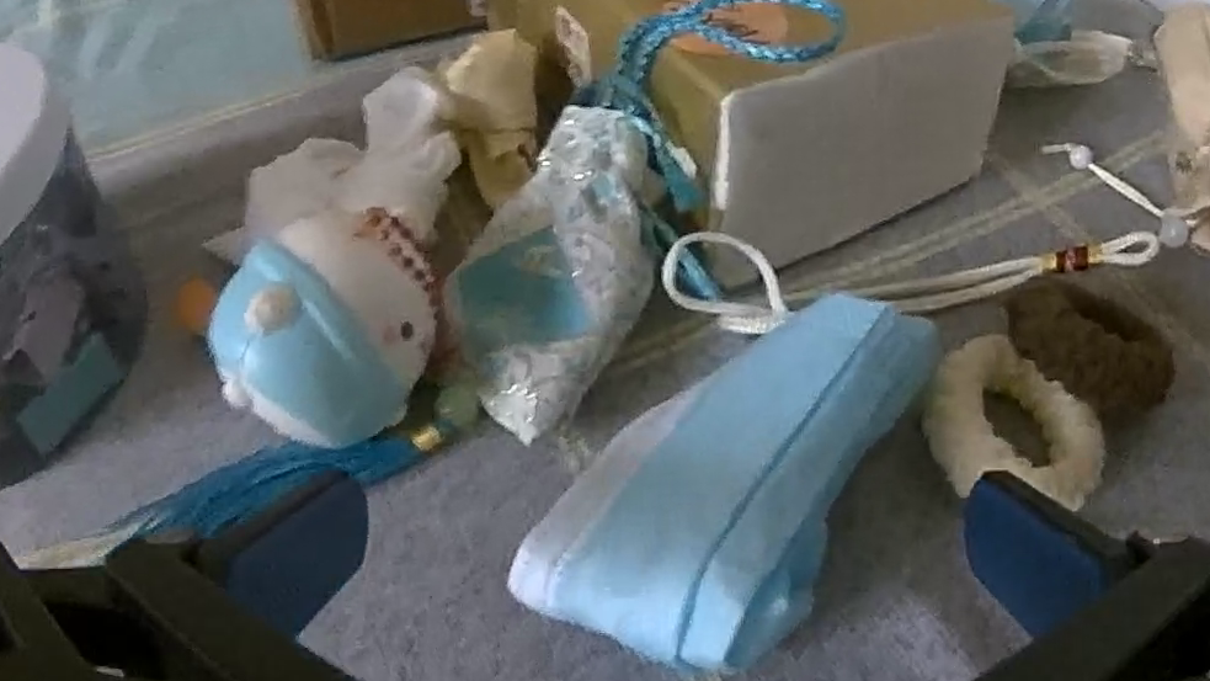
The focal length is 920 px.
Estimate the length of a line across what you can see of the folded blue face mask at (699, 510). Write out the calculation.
Real size ≈ 7.0 cm
Opposite edges: (629, 650), (802, 308)
Size in pixels = √((802 - 629)² + (650 - 308)²) = 383 px
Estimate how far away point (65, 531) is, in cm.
17.2
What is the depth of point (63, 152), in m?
0.182
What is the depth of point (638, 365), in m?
0.211
